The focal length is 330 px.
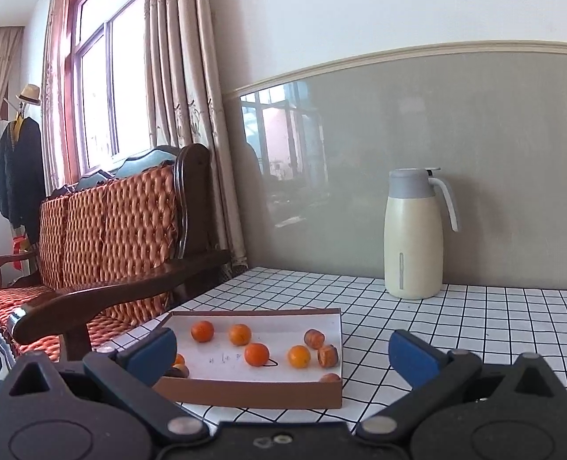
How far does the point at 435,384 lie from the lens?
0.067 meters

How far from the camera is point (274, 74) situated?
2.969 feet

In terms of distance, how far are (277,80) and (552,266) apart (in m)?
0.871

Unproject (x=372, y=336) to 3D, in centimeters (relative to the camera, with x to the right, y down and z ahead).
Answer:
(15.6, 18.4, 53.9)

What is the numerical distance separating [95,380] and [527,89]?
83.4cm

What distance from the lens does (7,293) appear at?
1.351 metres

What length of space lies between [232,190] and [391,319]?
0.631 m

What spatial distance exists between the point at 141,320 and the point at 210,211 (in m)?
0.440

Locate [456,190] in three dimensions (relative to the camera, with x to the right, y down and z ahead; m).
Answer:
(0.397, -0.098, 0.684)

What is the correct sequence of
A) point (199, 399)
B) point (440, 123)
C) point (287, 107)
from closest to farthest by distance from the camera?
point (199, 399), point (440, 123), point (287, 107)

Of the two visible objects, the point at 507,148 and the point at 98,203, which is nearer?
the point at 507,148

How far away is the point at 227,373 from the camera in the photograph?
18.56 inches

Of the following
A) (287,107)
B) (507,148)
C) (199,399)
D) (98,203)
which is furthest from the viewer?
(98,203)

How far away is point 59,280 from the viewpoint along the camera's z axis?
147.3cm

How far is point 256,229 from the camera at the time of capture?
3.398 feet

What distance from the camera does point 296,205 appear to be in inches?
36.86

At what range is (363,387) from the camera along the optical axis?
0.407 metres

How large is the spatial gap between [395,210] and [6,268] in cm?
273.5

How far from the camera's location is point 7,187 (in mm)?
1756

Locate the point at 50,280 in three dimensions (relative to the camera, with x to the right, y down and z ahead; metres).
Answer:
(-1.373, 0.267, 1.568)

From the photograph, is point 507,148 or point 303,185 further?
point 303,185

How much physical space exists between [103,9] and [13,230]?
1748 mm

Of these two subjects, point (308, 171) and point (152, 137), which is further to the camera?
point (152, 137)
